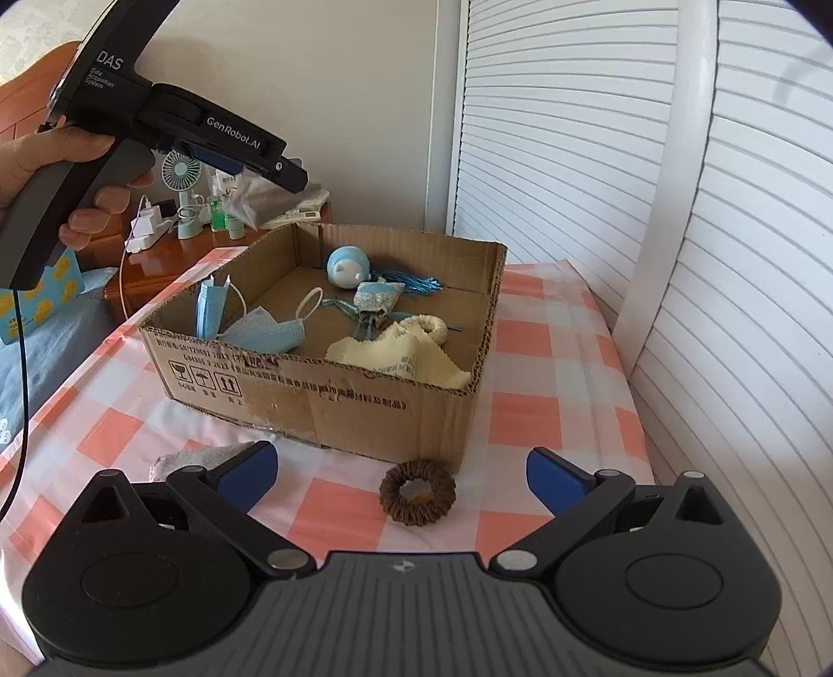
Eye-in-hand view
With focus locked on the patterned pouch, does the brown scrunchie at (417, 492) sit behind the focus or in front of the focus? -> In front of the focus
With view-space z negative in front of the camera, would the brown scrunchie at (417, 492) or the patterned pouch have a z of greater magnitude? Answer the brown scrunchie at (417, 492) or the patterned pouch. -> The patterned pouch
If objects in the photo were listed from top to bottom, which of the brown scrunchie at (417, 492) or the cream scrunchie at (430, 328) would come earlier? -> The cream scrunchie
